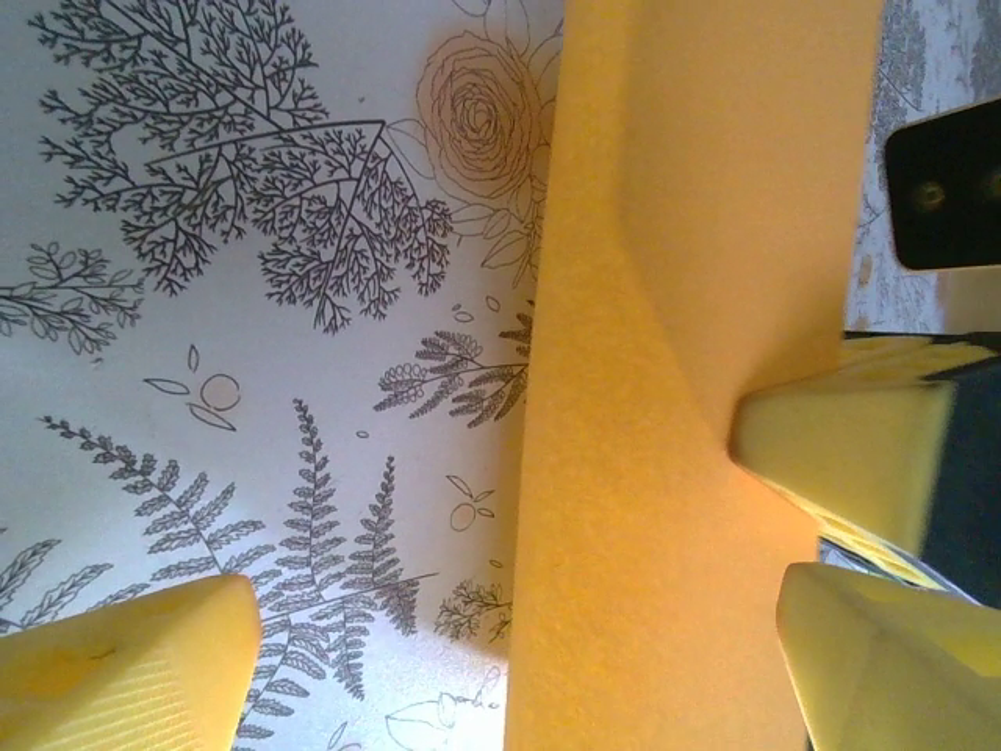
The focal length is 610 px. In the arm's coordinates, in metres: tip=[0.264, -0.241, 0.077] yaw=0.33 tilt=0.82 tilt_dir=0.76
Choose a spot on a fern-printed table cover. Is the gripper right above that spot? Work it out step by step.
Fern-printed table cover: at (235, 315)
Where the gripper would land: (326, 503)
Offset right in the picture ≈ -0.017 m
Offset up in the picture ≈ 0.043 m
Picture right, in the arm's axes = (cos(yaw), sin(yaw)) = (cos(0.33), sin(0.33)) = (0.946, 0.324)
Picture up, in the arm's axes = (-sin(yaw), cos(yaw)) = (-0.324, 0.946)
Move = offset right × picture right + offset up × picture up = -0.017 × (0.946, 0.324) + 0.043 × (-0.324, 0.946) = (-0.030, 0.035) m
New position = tip + move = (0.264, -0.241) + (-0.030, 0.035) = (0.234, -0.206) m
Length of the move = √((-0.030)² + 0.035²) = 0.046 m
Lined up (within 0.02 m)? 0.046 ≥ 0.02, so no
